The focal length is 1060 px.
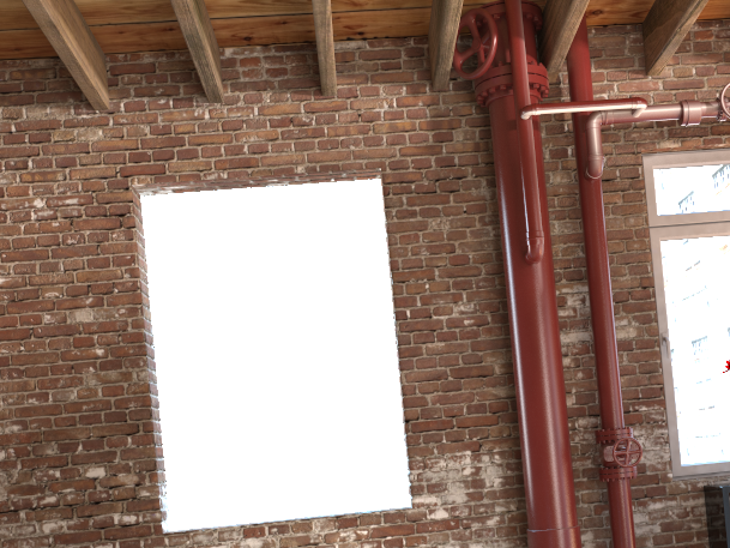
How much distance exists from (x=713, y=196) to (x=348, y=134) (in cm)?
203

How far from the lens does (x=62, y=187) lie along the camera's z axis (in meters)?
5.74

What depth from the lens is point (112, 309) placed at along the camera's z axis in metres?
5.63

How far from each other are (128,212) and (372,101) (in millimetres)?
1394

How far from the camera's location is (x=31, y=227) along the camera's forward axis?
5.71 meters

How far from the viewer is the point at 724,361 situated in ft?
18.7

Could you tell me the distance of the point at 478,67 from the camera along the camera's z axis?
216 inches

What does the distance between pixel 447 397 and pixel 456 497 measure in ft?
1.74

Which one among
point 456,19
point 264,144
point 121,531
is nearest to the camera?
point 456,19

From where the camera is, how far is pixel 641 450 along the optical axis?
5.07m

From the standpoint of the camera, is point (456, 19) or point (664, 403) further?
point (664, 403)

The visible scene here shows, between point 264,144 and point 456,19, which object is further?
point 264,144

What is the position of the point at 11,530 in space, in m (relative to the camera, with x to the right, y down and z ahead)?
(-1.79, 1.30, 5.43)

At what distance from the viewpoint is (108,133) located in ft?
19.0

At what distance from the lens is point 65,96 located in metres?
5.82

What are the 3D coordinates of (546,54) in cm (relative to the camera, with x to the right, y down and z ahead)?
(94, -113, 568)

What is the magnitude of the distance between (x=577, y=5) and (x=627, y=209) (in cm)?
121

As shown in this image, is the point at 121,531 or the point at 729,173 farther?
the point at 729,173

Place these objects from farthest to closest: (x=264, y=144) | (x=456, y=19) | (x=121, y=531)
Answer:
(x=264, y=144) → (x=121, y=531) → (x=456, y=19)

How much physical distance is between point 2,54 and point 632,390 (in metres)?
3.67

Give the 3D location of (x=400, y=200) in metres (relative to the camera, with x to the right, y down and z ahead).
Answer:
(0.19, -0.38, 5.73)

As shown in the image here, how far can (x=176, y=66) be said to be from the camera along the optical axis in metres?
5.85

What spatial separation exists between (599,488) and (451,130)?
2077 mm
